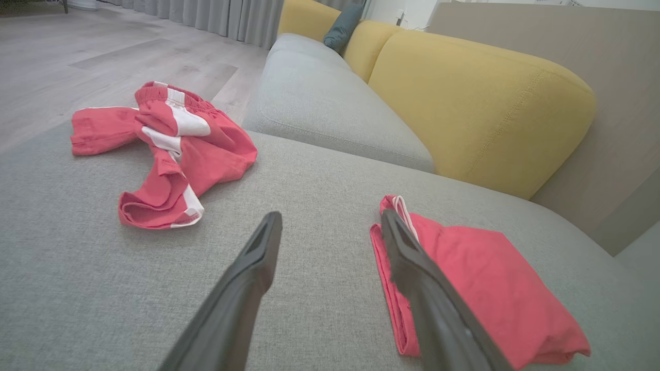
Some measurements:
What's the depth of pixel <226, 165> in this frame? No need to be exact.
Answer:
28 centimetres.
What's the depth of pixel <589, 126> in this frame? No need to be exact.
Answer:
65 centimetres.
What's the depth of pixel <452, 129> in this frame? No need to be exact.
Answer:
78 centimetres.
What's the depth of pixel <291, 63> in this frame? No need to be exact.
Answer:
111 centimetres.
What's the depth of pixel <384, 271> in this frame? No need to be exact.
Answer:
25 centimetres.
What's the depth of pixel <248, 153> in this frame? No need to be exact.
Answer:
34 centimetres.
